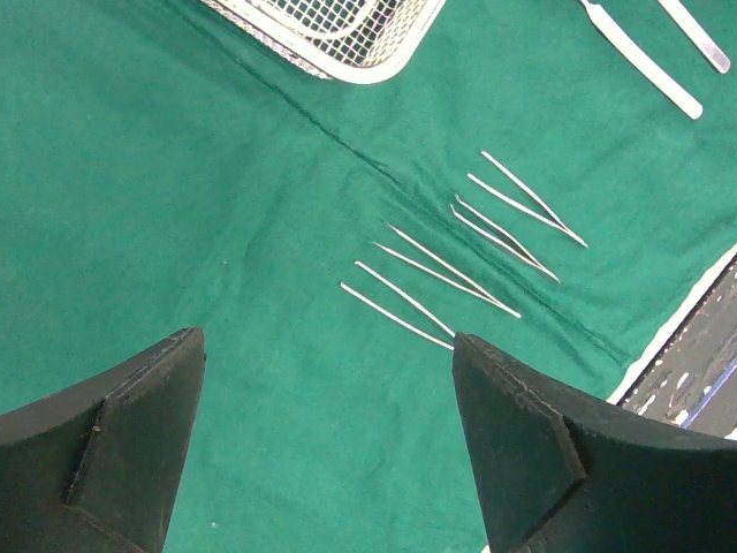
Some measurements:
Which sits closer to the camera, the spot at (244, 52) or the spot at (356, 266), in this frame?
Answer: The spot at (244, 52).
Nearer to camera: the spot at (43, 240), or the spot at (236, 451)?
Answer: The spot at (43, 240).
Depth estimate for the spot at (567, 483), please. Spell it out.
Answer: Eight centimetres.
What distance is there between the spot at (340, 411) and the spot at (567, 483)? Spell it out.
Answer: Twenty-seven centimetres.
When you look at this picture and think about how far things are from the camera, which would you say is nearer, the spot at (162, 313) or the spot at (340, 411)?
Answer: The spot at (162, 313).
